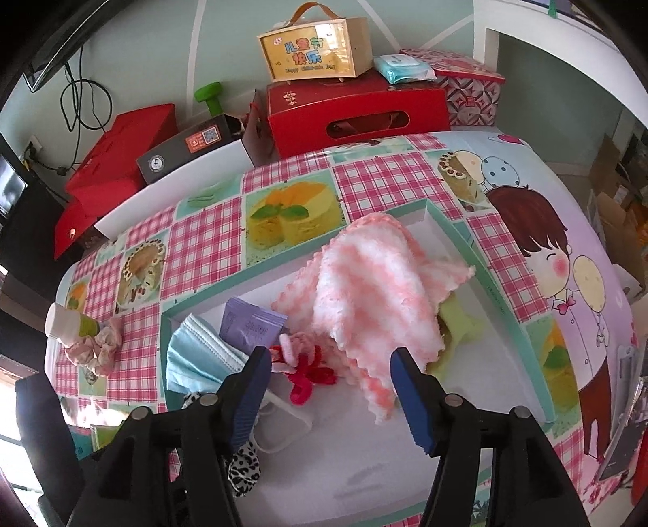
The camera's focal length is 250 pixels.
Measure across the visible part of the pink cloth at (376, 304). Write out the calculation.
Real size ≈ 11.1 cm
Edges: (327, 363), (422, 251)
Size in pixels = √((422 - 327)² + (363 - 251)²) = 147 px
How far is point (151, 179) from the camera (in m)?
0.333
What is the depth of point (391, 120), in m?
0.363
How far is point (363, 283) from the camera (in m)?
0.167
